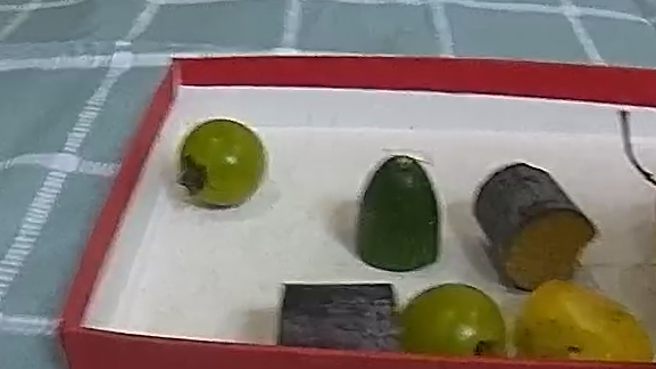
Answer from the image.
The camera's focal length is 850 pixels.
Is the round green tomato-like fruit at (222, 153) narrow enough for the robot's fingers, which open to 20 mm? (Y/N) N.
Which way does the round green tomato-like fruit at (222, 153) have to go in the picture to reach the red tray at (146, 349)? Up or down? Down.
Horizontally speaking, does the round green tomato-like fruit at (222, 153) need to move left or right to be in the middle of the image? Right.
